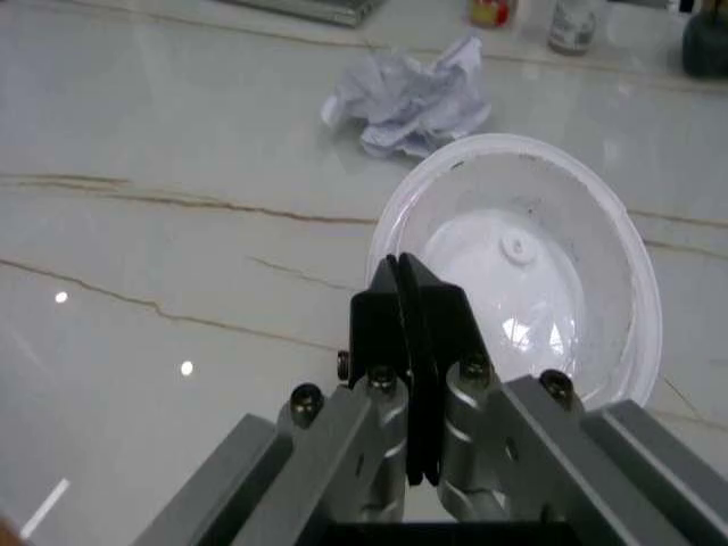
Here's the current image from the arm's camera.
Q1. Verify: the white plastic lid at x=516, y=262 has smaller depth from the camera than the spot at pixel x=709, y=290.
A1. Yes

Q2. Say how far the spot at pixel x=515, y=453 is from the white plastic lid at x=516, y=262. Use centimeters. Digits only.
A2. 9.2

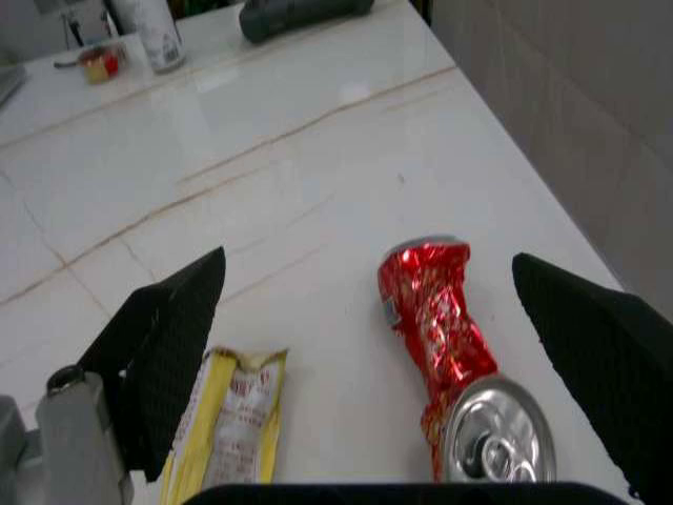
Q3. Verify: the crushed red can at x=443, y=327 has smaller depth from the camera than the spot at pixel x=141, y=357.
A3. No

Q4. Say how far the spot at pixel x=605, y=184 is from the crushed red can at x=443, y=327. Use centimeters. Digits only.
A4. 97.0

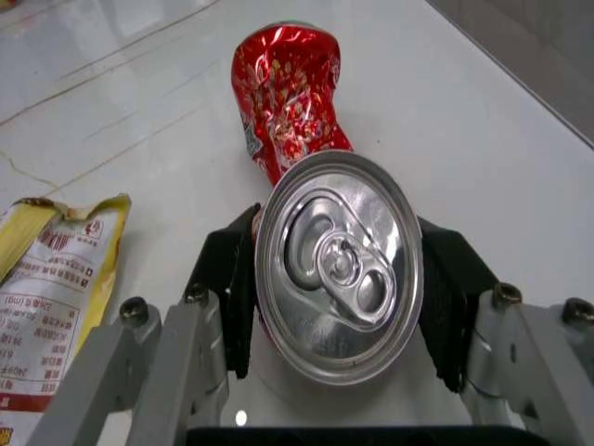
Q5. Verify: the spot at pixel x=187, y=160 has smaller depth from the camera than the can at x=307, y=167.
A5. No

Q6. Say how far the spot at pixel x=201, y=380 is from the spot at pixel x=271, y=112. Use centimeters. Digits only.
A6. 9.4

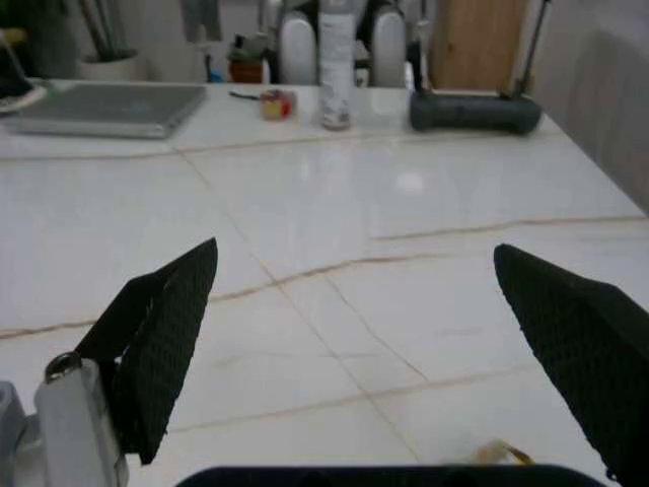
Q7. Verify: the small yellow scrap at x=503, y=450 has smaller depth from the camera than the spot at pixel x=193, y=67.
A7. Yes

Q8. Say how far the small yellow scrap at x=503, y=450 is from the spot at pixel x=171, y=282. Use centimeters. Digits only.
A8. 22.5

